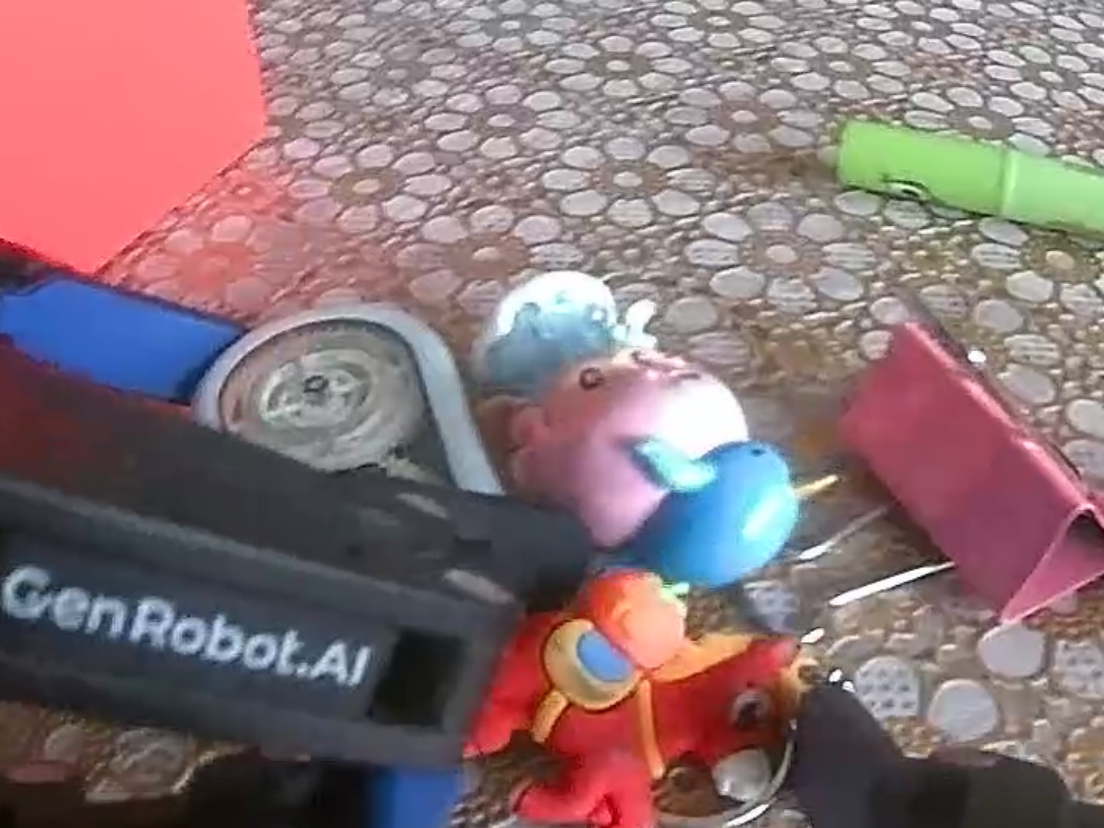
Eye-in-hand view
### If a grasp were aimed at the exact centre of this view, on which side of the gripper would the pink clip be, right or left?
right

### To fix the centring error on the pink clip, should the camera be rotated left or right?
right

